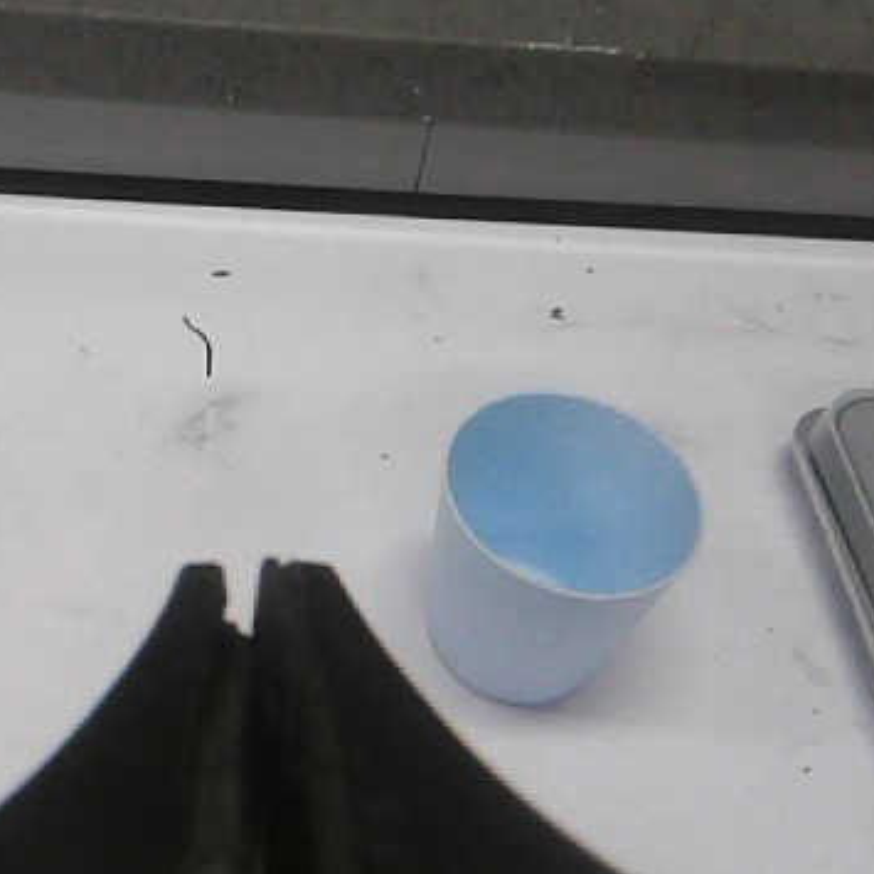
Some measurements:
Question: For grasp planning: is the width of the cup at (569, 505) less than 180 mm?
Answer: Yes.

Question: Please say which way the cup at (569, 505) must be moved horizontally for it to be centred in this photo.
Answer: Left.

